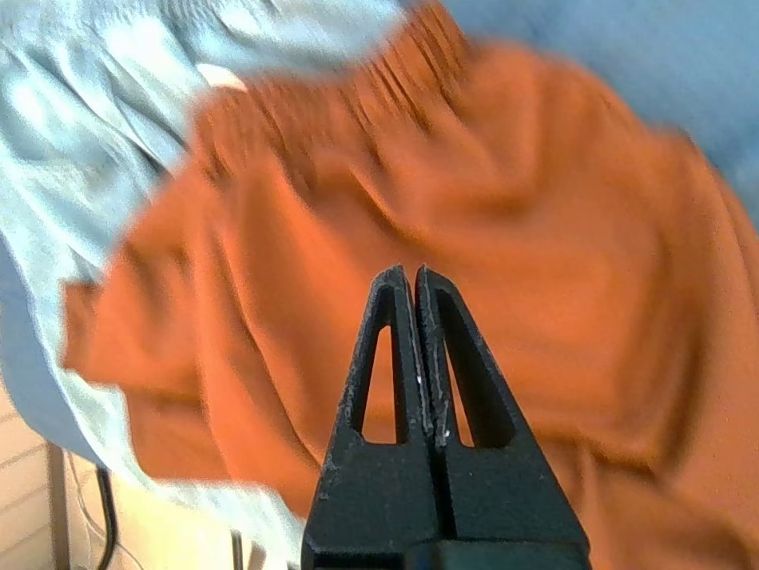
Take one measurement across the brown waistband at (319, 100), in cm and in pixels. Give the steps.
Real span ≈ 13.2 cm
Edges: (206, 151), (464, 37)
Span in pixels = √((464 - 206)² + (151 - 37)²) = 282 px
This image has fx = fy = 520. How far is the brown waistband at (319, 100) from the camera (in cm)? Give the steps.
Depth = focal length · real span / span in pixels = 520 · 13.2 / 282 = 24.3 cm
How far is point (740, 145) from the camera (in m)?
0.245
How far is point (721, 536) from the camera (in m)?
0.233
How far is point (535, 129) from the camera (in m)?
0.237
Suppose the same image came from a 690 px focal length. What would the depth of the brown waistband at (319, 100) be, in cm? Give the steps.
Depth = focal length · real span / span in pixels = 690 · 13.2 / 282 = 32.3 cm
